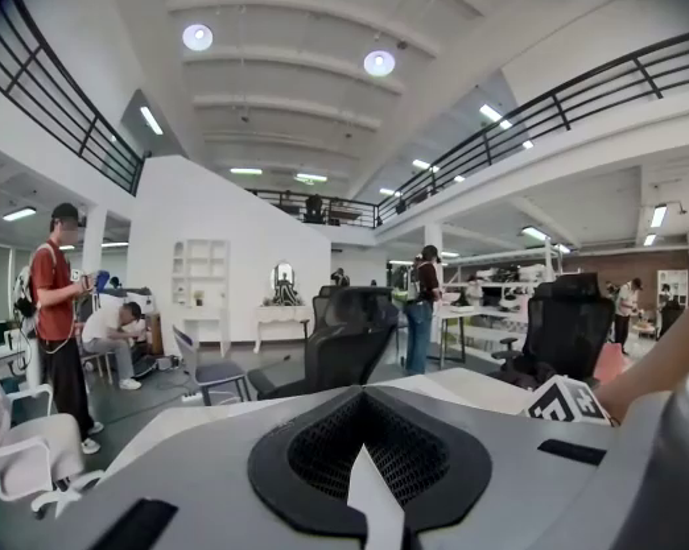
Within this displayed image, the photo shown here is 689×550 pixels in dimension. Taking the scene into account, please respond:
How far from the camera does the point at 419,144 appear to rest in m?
4.571

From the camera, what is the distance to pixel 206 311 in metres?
2.910

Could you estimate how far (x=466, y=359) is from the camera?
2.535 m

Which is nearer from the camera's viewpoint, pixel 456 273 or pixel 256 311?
pixel 256 311

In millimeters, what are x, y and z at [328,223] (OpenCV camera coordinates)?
(-462, -1431, 5455)

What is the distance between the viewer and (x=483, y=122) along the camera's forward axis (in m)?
3.428

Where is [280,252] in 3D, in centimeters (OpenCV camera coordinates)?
(-115.9, -41.2, 353.9)

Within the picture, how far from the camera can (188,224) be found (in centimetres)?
300.4

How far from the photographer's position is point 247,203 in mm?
3365

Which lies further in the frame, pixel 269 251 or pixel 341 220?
pixel 341 220

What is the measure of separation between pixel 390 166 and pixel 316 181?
2.658 m

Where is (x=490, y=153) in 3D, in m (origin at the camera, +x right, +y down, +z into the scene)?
(2.218, -1.933, 2.387)

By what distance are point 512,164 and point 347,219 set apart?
13.835ft

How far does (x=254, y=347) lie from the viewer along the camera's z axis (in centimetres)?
328.9

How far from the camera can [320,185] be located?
22.478 ft

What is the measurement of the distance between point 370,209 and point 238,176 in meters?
4.555

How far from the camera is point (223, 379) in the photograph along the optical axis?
3.952 feet

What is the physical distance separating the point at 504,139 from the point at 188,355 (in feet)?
14.700

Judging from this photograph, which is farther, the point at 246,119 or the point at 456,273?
the point at 246,119

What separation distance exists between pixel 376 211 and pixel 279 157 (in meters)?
3.698

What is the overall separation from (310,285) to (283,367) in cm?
163.1
